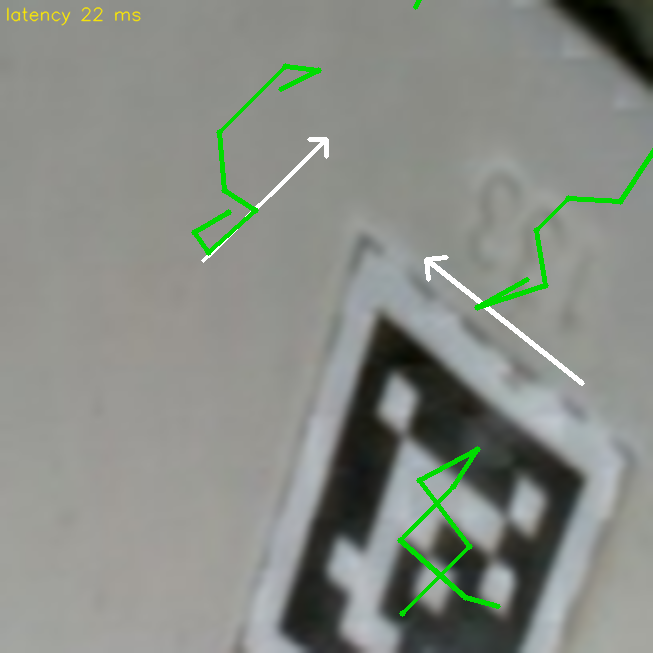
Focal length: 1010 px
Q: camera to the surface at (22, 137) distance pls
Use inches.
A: 3.1 inches
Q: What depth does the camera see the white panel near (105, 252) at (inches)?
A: 3.2 inches
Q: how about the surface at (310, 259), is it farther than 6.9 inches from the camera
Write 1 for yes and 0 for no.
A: 0
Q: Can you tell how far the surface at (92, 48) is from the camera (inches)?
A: 3.0 inches
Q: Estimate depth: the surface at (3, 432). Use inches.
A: 3.3 inches
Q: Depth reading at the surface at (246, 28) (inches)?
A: 3.0 inches
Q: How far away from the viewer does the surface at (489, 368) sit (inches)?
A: 3.2 inches
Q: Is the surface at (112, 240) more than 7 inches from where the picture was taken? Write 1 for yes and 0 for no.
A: 0
